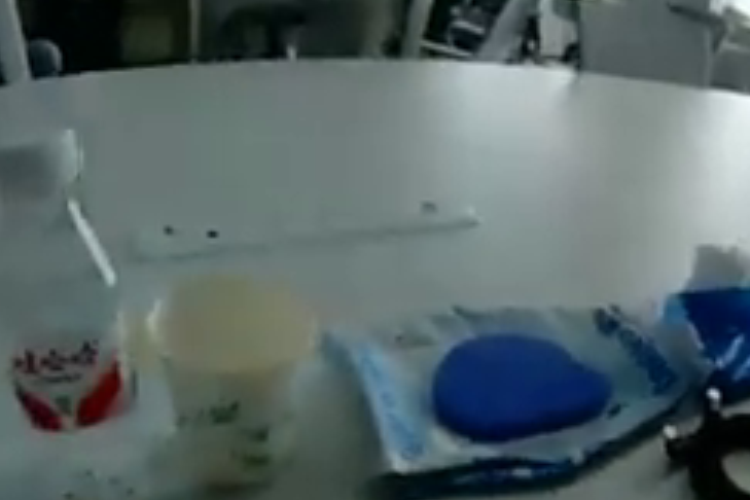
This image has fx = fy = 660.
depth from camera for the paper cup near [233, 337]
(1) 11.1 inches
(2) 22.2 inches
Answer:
1
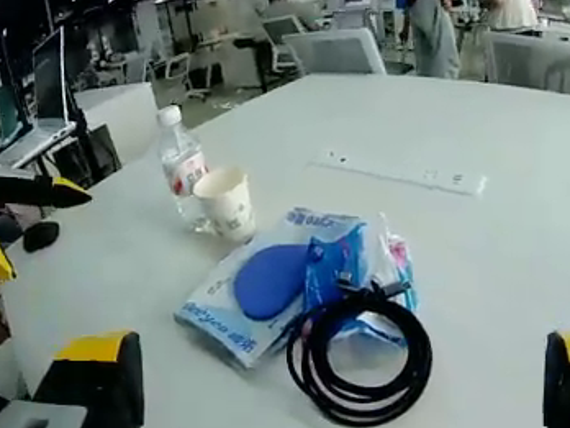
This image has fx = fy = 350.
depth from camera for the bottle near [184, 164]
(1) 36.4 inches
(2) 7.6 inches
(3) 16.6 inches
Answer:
3
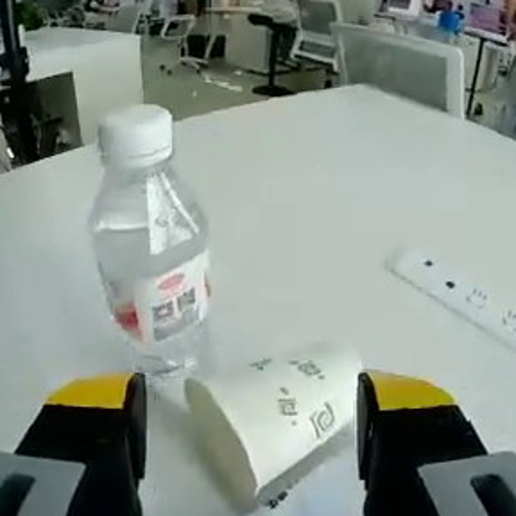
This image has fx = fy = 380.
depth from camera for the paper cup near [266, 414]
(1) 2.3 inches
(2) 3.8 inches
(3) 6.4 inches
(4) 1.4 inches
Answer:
3
